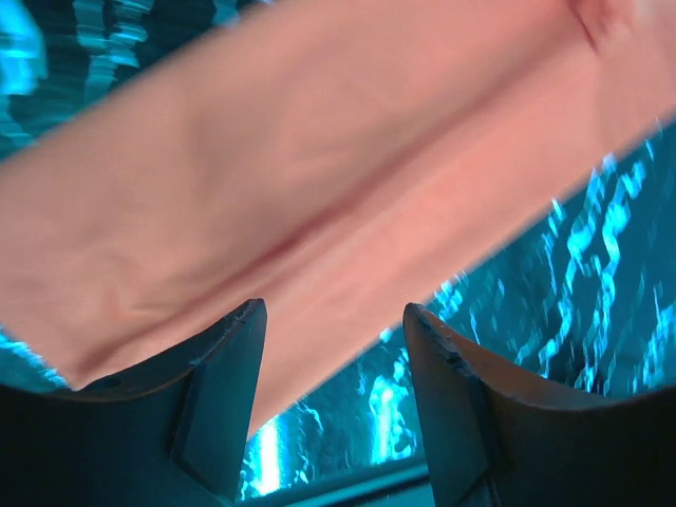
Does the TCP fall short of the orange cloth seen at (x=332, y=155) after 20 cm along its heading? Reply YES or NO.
NO
